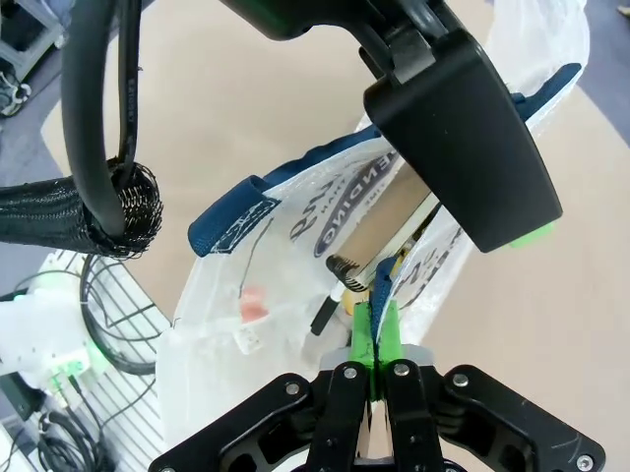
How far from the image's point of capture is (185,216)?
0.40 meters

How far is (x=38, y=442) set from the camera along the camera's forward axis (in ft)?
1.81

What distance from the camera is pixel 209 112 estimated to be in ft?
1.37

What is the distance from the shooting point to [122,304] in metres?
0.55

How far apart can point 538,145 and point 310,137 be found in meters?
0.29

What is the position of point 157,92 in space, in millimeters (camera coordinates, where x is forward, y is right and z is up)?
(428, -206, 209)

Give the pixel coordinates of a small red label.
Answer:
[253, 302]

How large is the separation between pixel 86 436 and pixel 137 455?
116 mm

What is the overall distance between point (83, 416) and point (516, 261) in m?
0.74

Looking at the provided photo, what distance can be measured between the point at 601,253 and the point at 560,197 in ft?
0.31

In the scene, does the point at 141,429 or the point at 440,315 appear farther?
the point at 141,429

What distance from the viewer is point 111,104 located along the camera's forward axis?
1.413ft

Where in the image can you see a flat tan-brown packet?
(389, 221)

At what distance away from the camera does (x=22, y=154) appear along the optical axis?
1.67 metres

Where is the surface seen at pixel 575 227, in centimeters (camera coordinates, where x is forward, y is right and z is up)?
(36.1, 32.9, 2.4)

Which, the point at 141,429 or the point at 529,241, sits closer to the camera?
the point at 529,241

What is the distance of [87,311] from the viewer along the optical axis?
0.55 m

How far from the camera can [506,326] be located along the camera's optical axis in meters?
0.35
